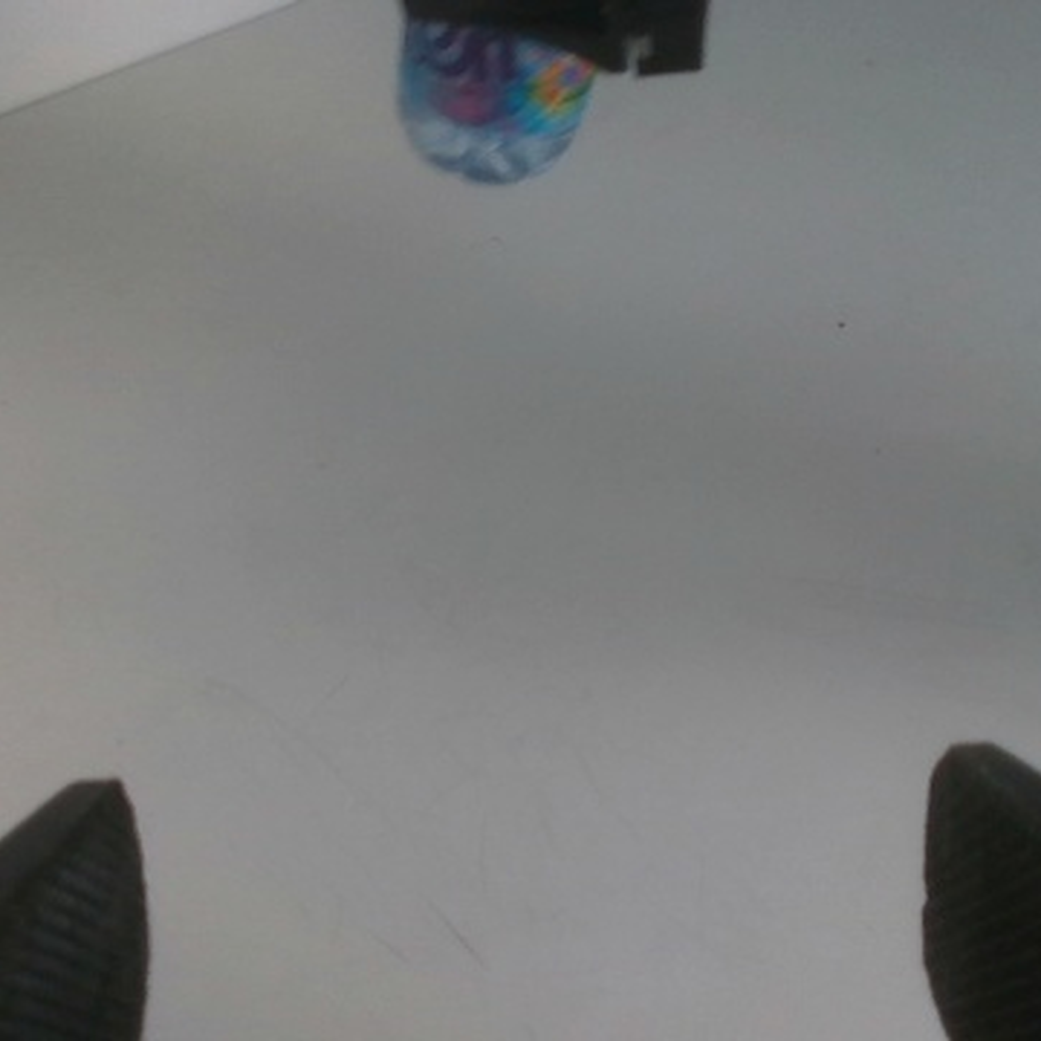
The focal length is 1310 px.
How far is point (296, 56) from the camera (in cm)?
67.5
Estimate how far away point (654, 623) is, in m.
0.443
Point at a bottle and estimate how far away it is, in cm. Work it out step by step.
Position in the image: (495, 88)
Edge pixels: (401, 95), (582, 116)
Apparent span = √((582 - 401)² + (116 - 95)²) = 182 px
Real span ≈ 6.0 cm
Depth = focal length × real span / apparent span = 1310 × 6.0 / 182 = 43.2 cm
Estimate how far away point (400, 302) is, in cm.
55.7
